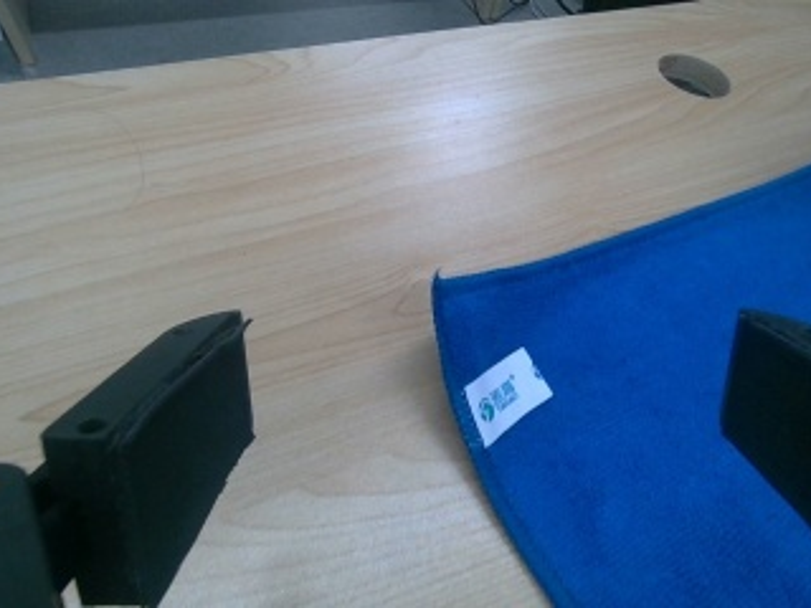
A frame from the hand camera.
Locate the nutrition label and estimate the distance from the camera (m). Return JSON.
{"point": null, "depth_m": null}
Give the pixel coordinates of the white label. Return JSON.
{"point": [510, 396]}
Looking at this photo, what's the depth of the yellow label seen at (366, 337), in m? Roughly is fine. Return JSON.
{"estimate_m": null}
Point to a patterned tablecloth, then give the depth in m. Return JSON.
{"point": null, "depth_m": null}
